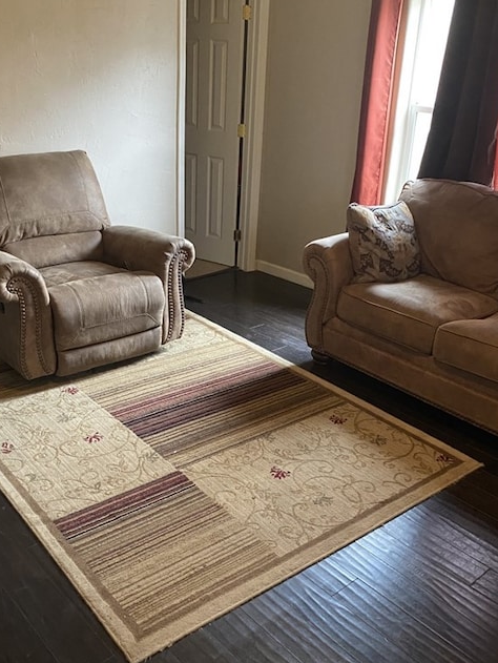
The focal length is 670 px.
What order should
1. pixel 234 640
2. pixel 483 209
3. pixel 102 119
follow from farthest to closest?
pixel 102 119 > pixel 483 209 > pixel 234 640

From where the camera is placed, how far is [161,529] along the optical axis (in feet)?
7.51

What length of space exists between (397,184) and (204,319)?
1.49 m

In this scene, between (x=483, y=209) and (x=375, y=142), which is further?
(x=375, y=142)

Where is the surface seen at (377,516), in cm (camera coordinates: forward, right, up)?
(241, 46, -66)

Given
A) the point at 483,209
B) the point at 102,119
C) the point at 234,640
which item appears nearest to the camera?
the point at 234,640

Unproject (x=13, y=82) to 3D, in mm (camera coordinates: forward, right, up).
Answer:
(3539, -1250, 1320)

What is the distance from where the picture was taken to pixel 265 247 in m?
5.06

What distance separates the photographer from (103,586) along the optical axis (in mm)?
2029

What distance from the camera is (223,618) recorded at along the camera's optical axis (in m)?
1.95

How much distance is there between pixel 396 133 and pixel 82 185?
1917 mm

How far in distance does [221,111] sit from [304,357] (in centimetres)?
213

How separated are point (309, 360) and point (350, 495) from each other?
3.93 feet

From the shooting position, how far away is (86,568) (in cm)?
209

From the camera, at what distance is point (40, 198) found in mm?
3500

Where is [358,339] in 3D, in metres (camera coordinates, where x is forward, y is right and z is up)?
(3.31, 0.54, -0.04)

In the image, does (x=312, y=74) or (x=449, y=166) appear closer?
(x=449, y=166)

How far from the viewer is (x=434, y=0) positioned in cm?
383

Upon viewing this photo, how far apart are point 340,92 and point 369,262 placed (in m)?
1.51

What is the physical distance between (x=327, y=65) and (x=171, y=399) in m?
2.49

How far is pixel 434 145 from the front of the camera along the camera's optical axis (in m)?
3.66

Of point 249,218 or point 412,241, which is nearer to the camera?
point 412,241

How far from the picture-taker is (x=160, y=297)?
3.40 meters
